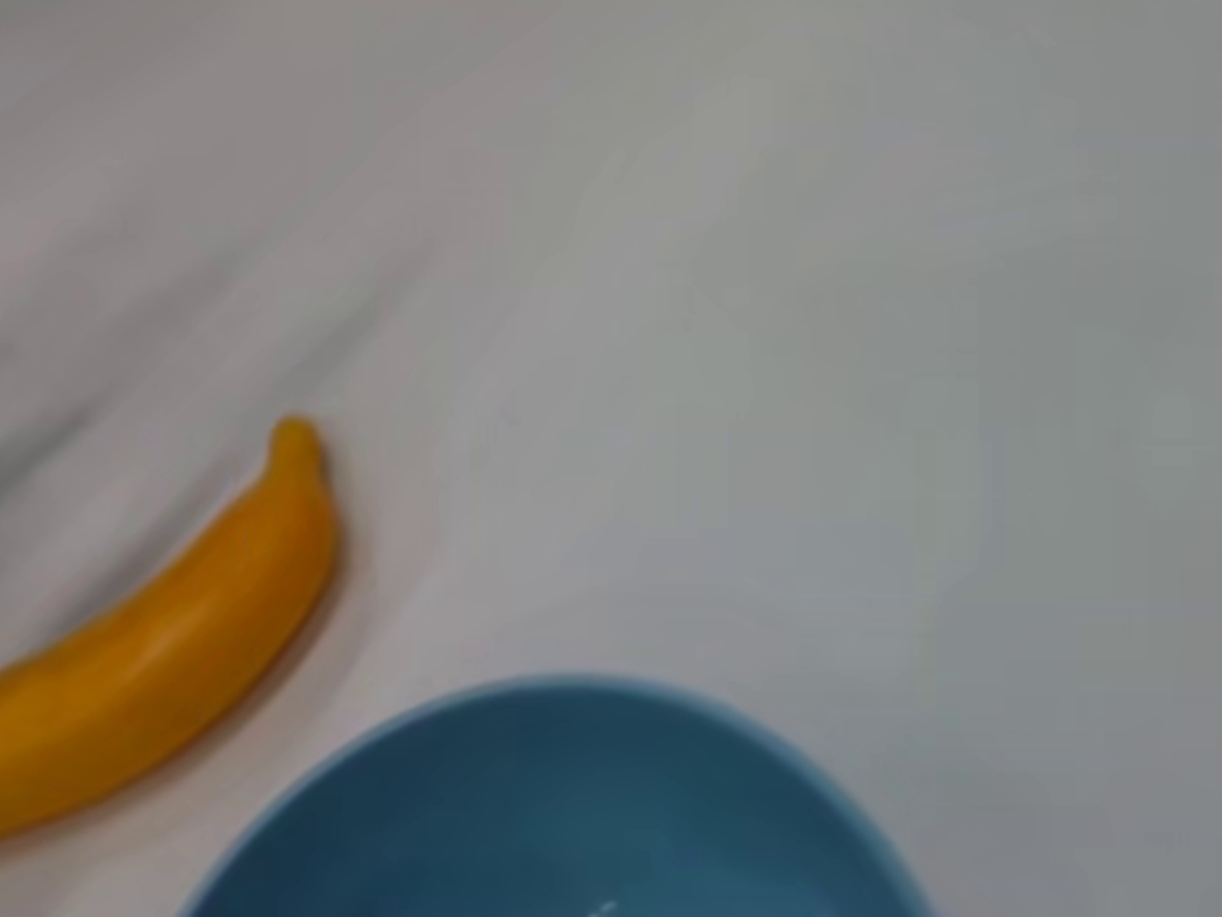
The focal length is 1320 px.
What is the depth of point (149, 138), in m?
0.564
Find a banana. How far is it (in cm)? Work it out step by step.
Position in the image: (77, 719)
Endpoints: (113, 609), (208, 723)
Apparent span = √((208 − 113)² + (723 − 609)²) = 148 px
Real span ≈ 3.9 cm
Depth = focal length × real span ÷ apparent span = 1320 × 3.9 ÷ 148 = 34.8 cm
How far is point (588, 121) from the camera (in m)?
0.492
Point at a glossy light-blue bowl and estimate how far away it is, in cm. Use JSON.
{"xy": [557, 795], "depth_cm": 27.5}
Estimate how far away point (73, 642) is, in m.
0.345
